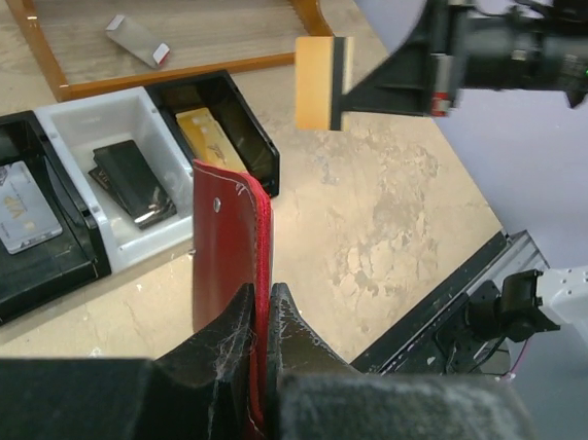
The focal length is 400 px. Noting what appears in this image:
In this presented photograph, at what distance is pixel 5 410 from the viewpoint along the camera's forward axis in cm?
3.0

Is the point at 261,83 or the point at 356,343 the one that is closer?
the point at 356,343

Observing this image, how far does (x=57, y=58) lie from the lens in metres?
0.516

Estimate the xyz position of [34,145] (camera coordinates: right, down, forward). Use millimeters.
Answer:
(-271, -78, 410)

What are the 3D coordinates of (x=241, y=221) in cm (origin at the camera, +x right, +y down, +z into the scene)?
(-2.0, 0.1, 14.9)

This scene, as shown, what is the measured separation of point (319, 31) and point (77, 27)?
1.375ft

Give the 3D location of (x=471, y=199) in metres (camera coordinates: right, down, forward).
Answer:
(0.364, -0.041, 0.826)

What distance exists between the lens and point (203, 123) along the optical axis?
1.856 feet

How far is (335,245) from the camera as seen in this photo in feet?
2.020

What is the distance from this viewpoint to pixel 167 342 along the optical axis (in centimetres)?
45.0

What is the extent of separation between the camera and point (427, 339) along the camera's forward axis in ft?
2.066

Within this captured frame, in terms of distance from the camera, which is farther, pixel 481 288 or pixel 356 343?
pixel 481 288

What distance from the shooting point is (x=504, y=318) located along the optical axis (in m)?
0.589

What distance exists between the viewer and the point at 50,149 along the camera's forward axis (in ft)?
1.295

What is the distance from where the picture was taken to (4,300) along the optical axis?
35.8 centimetres

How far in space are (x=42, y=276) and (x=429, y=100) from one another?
0.419 metres

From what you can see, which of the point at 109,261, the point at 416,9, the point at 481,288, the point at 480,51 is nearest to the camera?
the point at 480,51

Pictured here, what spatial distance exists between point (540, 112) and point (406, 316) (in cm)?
46.9

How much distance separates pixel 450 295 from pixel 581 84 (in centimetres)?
44.7

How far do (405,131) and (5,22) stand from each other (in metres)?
0.668

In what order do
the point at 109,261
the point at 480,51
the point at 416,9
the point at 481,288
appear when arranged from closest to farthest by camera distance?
the point at 480,51, the point at 109,261, the point at 481,288, the point at 416,9

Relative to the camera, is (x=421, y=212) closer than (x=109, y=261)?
No

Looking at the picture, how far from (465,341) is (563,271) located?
187 millimetres
